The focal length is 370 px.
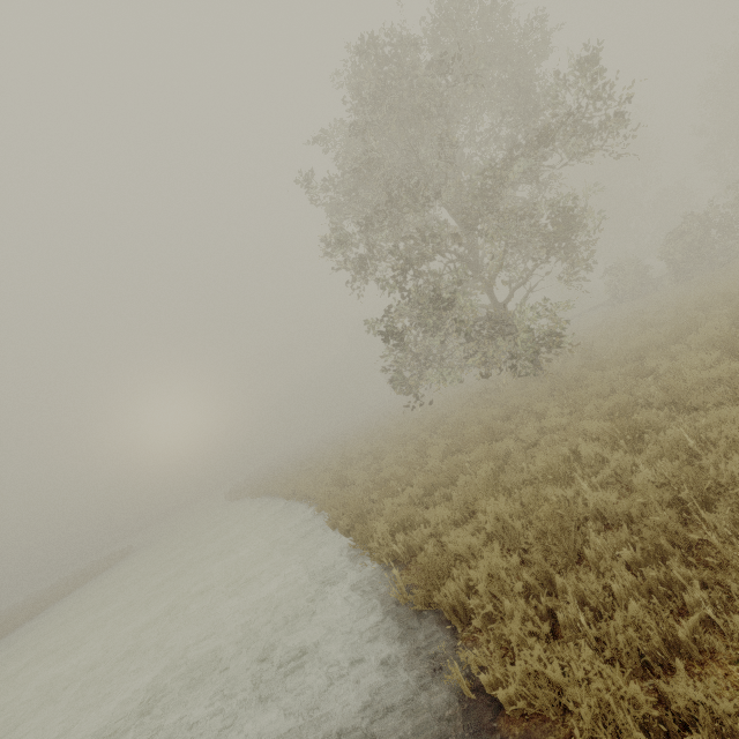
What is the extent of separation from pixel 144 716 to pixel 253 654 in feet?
6.46

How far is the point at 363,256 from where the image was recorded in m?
13.1

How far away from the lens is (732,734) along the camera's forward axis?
6.97 ft

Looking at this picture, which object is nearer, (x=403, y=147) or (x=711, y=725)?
(x=711, y=725)

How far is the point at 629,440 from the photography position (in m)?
5.91

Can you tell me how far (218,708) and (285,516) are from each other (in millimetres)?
10523

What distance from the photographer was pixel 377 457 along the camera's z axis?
14.3m

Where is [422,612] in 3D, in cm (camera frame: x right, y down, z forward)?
(69, 320, 486)

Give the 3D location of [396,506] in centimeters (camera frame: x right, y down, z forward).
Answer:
(61, 306, 825)

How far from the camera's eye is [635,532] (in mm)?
4121

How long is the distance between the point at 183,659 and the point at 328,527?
14.5ft

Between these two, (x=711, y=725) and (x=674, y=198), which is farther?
(x=674, y=198)

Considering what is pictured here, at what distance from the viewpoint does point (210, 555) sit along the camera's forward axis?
16391 mm

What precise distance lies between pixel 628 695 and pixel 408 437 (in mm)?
14039

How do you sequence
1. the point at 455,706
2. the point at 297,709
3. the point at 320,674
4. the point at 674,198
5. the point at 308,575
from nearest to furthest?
1. the point at 455,706
2. the point at 297,709
3. the point at 320,674
4. the point at 308,575
5. the point at 674,198

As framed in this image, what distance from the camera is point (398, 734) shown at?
341 cm

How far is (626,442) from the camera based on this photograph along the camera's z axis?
232 inches

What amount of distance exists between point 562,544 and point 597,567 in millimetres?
459

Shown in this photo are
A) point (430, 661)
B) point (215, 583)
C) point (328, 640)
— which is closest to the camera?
point (430, 661)

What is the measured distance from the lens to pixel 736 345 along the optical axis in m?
7.14

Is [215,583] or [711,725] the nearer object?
[711,725]

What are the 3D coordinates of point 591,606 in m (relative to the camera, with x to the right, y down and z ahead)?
(2.09, 2.24, 3.48)
